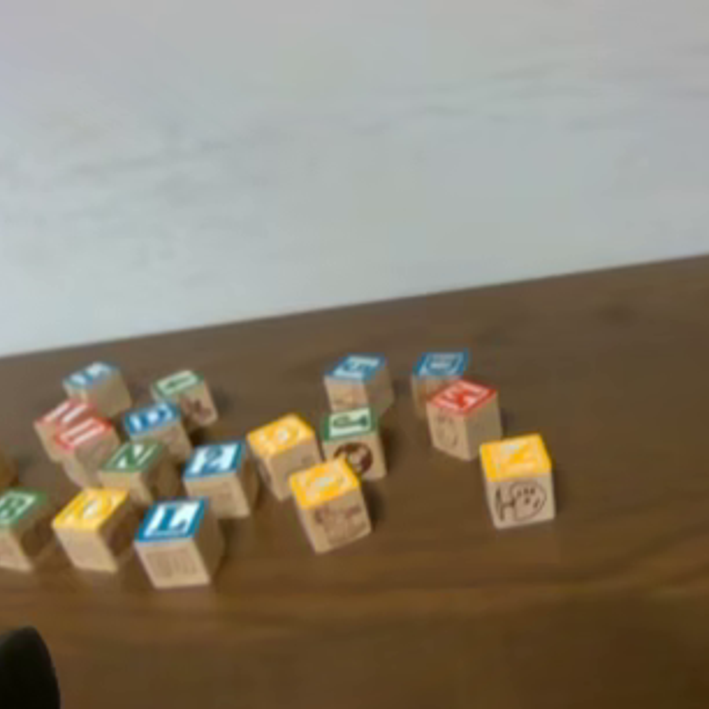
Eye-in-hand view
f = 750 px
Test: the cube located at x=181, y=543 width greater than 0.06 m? No
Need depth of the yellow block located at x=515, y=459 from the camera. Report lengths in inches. 13.9 in.
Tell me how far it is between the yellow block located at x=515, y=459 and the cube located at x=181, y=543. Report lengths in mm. Estimated: 159 mm.
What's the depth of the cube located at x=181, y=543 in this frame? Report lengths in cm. Its depth is about 34.7 cm.
